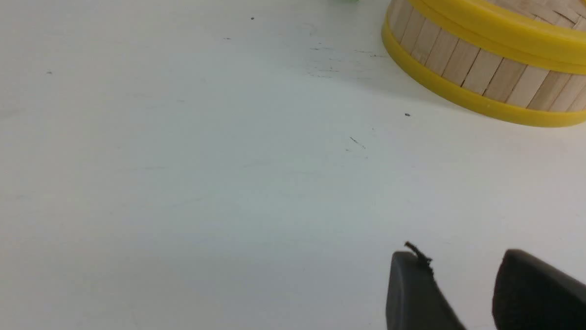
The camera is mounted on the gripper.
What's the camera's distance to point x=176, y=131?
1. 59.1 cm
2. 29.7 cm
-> 2
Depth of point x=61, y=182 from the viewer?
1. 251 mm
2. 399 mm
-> 1
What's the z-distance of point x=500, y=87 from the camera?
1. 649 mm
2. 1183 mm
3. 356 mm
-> 3
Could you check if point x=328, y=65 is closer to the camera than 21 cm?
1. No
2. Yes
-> 1
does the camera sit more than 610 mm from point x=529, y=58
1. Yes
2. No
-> 2
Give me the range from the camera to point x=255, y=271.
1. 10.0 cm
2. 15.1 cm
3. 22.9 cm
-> 3
